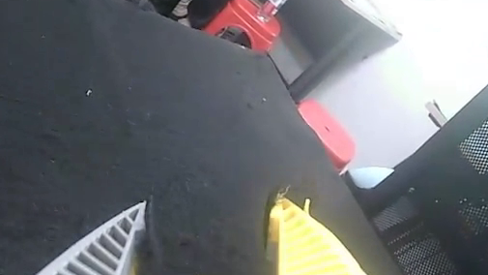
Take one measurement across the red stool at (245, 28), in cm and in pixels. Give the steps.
Physical size ≈ 18.3 cm
Edge pixels: (223, 9), (268, 49)
Size in pixels = √((268 - 223)² + (49 - 9)²) = 60 px
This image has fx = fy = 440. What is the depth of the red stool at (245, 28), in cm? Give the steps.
Distance from the camera = focal length × physical size / size in pixels = 440 × 18.3 / 60 = 134.2 cm
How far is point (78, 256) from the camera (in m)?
0.098
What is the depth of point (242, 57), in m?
0.493
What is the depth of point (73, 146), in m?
0.260
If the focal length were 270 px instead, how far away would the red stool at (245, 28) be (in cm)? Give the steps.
Distance from the camera = focal length × physical size / size in pixels = 270 × 18.3 / 60 = 82.3 cm
